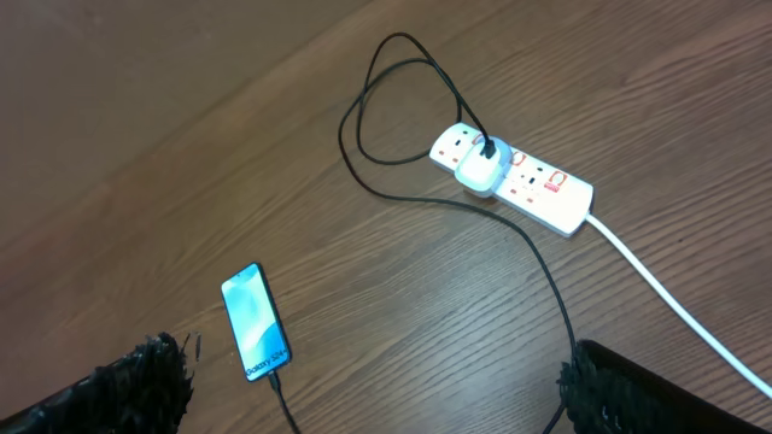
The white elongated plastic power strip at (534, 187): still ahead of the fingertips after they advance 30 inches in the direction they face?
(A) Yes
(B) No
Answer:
B
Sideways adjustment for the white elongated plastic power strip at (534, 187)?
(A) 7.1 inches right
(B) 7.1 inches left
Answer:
A
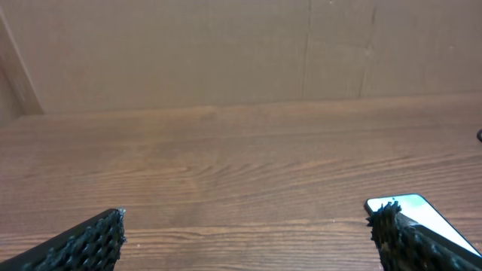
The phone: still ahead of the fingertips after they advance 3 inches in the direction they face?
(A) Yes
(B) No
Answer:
A
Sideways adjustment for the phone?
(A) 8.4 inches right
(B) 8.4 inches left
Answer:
A
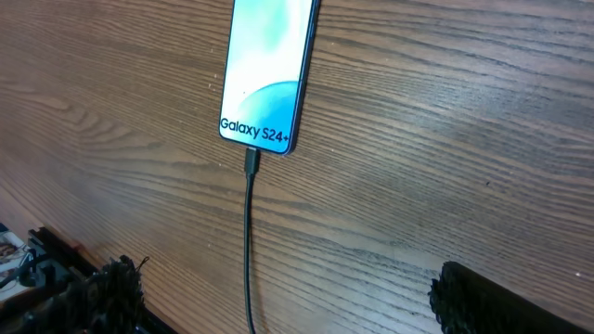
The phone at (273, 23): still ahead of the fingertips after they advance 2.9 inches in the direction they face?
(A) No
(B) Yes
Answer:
B
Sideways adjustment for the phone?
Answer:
0.7 inches left
